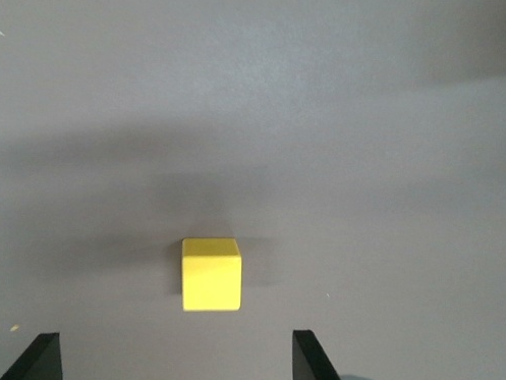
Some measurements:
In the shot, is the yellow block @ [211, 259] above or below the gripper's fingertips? Above.
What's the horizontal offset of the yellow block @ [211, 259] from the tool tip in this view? 0.019 m to the right.
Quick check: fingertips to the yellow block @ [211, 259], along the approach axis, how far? Approx. 0.161 m.
